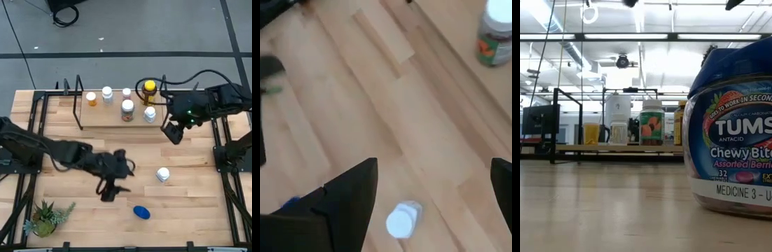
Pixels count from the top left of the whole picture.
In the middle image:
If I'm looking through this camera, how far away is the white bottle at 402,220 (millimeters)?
332 millimeters
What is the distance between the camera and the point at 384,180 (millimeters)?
440 millimeters
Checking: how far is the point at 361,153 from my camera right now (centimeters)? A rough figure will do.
47 centimeters
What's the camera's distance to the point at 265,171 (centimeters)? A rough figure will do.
53 centimeters
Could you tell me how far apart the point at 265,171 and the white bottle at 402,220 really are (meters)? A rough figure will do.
0.35 meters
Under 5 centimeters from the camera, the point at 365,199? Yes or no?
no
